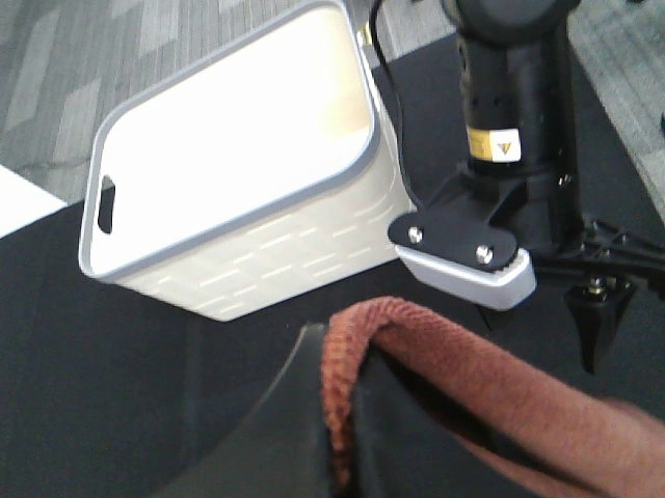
camera-to-spot at (377, 451) distance - 7 cm.
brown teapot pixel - Brown teapot not visible.
depth to the white basket at (261, 239) - 53 cm.
the spot at (194, 256) depth (from camera) - 54 cm.
